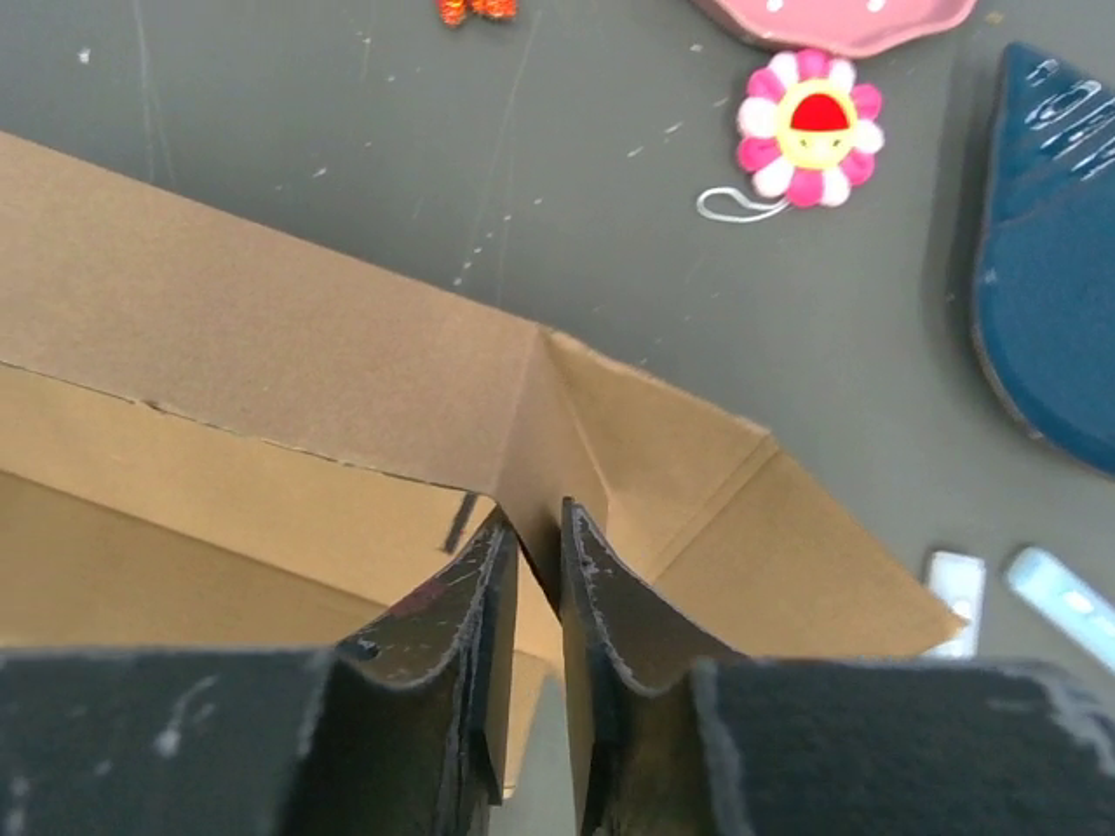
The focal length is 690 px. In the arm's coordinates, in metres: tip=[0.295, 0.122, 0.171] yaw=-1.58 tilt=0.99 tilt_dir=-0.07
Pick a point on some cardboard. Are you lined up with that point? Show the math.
Cardboard: pixel (276, 418)
Spot straight below the gripper: (514, 508)
Error right in the image ≈ -0.052 m
Error up in the image ≈ 0.019 m
Image right, in the arm's axes = (cos(yaw), sin(yaw)) = (cos(-1.58), sin(-1.58)) = (-0.009, -1.000)
Image up, in the arm's axes = (-sin(yaw), cos(yaw)) = (1.000, -0.009)
Move = error right × image right + error up × image up = -0.052 × (-0.009, -1.000) + 0.019 × (1.000, -0.009) = (0.019, 0.052) m
Target = tip + move = (0.295, 0.122) + (0.019, 0.052) = (0.314, 0.174) m
Distance to move = √(0.019² + 0.052²) = 0.055 m
Lined up (within 0.02 m)? 0.055 ≥ 0.02, so no
